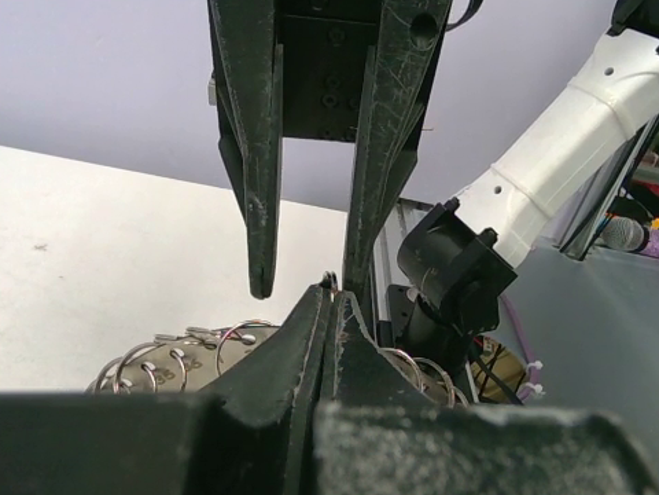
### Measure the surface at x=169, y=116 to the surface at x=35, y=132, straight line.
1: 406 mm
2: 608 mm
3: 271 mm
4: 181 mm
4

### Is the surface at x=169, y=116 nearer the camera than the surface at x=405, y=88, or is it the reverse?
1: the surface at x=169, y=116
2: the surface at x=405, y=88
2

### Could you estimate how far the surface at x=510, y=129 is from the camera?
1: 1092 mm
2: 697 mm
2

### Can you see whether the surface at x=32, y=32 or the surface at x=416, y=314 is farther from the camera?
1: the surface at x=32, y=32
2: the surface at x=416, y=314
1

